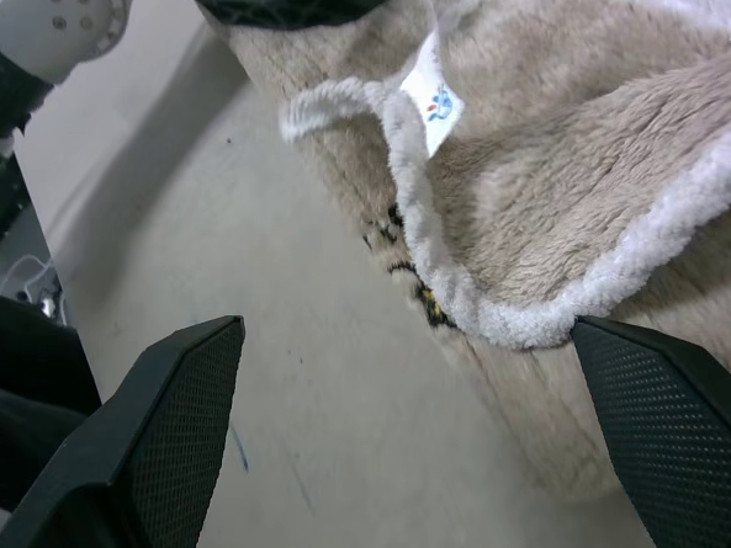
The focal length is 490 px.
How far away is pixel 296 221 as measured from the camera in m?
0.203

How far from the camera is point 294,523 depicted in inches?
6.30

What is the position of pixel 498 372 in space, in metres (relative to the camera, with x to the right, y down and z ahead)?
(0.037, 0.027, 0.135)

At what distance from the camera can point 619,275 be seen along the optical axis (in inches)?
3.85

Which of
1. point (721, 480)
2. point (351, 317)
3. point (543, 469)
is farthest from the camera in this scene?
point (351, 317)

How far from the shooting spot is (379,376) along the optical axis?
16.1 centimetres

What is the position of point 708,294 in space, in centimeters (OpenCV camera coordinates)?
(6.9, 0.4, 9.9)

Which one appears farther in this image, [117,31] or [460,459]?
[117,31]

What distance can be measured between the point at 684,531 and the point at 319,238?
14.8cm

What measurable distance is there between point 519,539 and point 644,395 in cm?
6.9

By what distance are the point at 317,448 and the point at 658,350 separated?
0.119m

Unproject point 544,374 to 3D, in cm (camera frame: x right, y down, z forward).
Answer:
(4.6, 2.6, 12.4)

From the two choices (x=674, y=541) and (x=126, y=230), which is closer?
(x=674, y=541)

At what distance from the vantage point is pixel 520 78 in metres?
0.137

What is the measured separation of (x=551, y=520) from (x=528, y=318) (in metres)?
0.053

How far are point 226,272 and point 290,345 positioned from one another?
53mm

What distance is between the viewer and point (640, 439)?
0.259 ft

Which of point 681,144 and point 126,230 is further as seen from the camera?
point 126,230

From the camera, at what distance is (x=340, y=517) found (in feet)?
0.502

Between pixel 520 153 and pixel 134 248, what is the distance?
212 millimetres

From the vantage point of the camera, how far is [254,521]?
6.58 inches

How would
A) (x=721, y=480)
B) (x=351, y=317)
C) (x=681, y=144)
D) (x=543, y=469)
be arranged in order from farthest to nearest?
1. (x=351, y=317)
2. (x=543, y=469)
3. (x=681, y=144)
4. (x=721, y=480)

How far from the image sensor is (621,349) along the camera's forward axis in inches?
3.34
